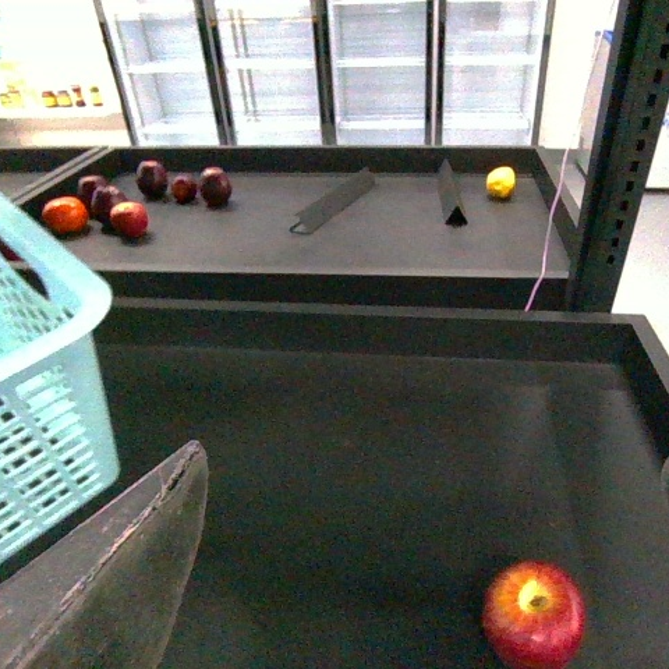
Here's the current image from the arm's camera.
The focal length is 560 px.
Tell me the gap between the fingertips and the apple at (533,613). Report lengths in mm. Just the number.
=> 381
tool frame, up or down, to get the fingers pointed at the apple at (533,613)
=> down
